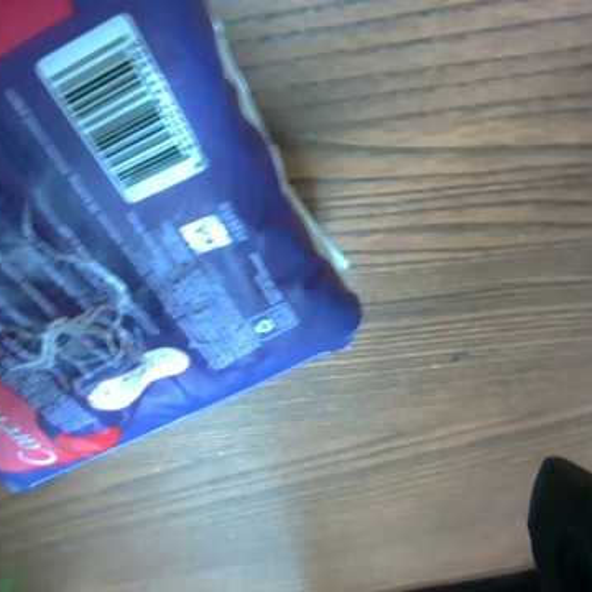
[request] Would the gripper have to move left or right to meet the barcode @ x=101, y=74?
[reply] Left, as far as I can tell.
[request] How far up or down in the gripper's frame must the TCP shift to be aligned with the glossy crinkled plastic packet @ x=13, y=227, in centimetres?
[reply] Move the gripper 3.7 cm up.
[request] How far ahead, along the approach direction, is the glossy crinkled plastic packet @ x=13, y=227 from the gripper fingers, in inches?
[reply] 1.4 in or so.
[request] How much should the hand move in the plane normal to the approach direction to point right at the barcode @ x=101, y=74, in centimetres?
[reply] You'd move 2.4 cm to the left and 6.6 cm up.
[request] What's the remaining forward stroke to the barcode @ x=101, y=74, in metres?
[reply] 0.033 m ahead.
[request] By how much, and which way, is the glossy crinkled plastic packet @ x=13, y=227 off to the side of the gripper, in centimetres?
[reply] Probably 4.6 cm to the left.
